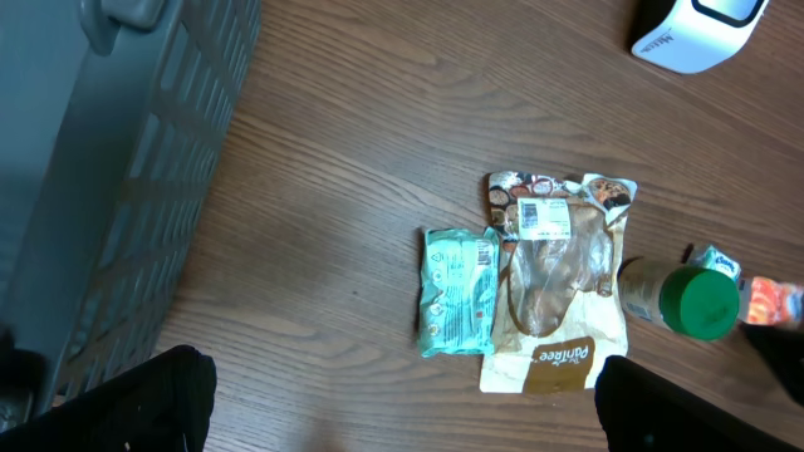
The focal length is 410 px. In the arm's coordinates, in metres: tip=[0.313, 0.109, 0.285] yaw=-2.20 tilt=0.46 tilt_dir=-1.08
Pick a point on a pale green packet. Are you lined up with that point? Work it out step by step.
Pale green packet: pixel (461, 251)
Where the gripper would land: (335, 250)
Gap right in the image ≈ 0.114 m
Gap up in the image ≈ 0.000 m
Image right, in the arm's axes = (cos(yaw), sin(yaw)) = (cos(-2.20), sin(-2.20)) = (-0.589, -0.808)
Image up, in the arm's axes = (-sin(yaw), cos(yaw)) = (0.808, -0.589)
Move = gap right × image right + gap up × image up = 0.114 × (-0.589, -0.808) + 0.000 × (0.808, -0.589) = (-0.067, -0.092) m
Target = tip + move = (0.313, 0.109) + (-0.067, -0.092) = (0.246, 0.017) m
Distance to move = √((-0.067)² + (-0.092)²) = 0.114 m
Lined up (within 0.02 m)? 0.114 ≥ 0.02, so no
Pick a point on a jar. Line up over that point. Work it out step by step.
Jar: pixel (682, 296)
Where the gripper would land: (335, 250)
Gap right in the image ≈ 0.302 m
Gap up in the image ≈ -0.038 m
Image right, in the arm's axes = (cos(yaw), sin(yaw)) = (cos(-2.20), sin(-2.20)) = (-0.589, -0.808)
Image up, in the arm's axes = (-sin(yaw), cos(yaw)) = (0.808, -0.589)
Move = gap right × image right + gap up × image up = 0.302 × (-0.589, -0.808) + (-0.038) × (0.808, -0.589) = (-0.209, -0.222) m
Target = tip + move = (0.313, 0.109) + (-0.209, -0.222) = (0.104, -0.113) m
Distance to move = √((-0.209)² + (-0.222)²) = 0.305 m
Lined up to begin with (within 0.02 m)? 0.305 ≥ 0.02, so no
